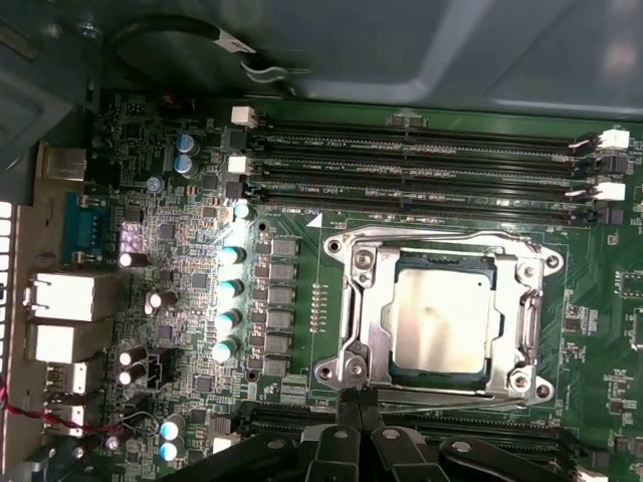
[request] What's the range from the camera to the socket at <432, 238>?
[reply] 171mm.
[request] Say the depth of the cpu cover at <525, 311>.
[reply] 166mm.
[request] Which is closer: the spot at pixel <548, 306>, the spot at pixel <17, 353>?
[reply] The spot at pixel <17, 353>.
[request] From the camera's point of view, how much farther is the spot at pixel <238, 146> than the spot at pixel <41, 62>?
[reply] 44mm.
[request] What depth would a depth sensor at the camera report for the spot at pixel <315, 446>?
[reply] 104mm.
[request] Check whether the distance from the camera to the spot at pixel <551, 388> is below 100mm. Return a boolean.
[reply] False
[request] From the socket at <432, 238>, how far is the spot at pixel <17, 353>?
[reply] 169mm.
